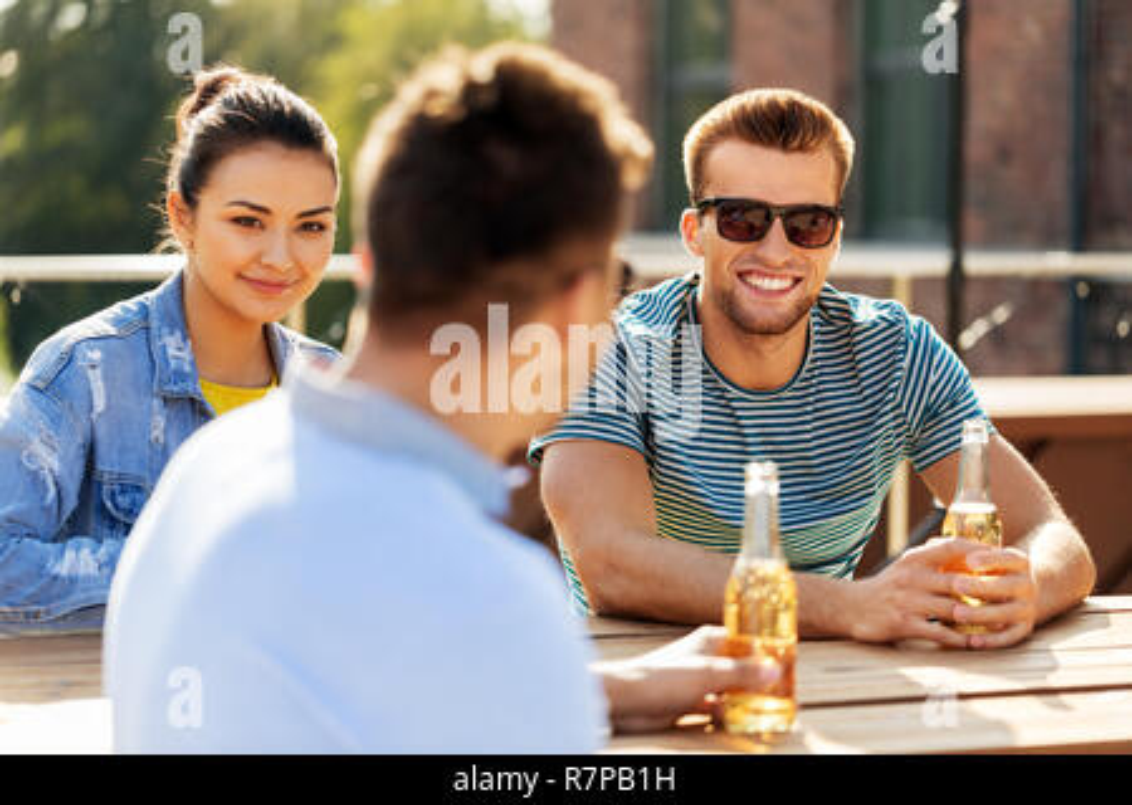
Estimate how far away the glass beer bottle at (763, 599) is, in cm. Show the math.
Edge pixels: (758, 461), (758, 736)
Actual size ≈ 32.0 cm
Apparent size = 736 - 461 = 275 px
Focal length ≈ 2840 px
Depth = focal length × actual size / apparent size = 2840 × 32.0 / 275 = 330.5 cm
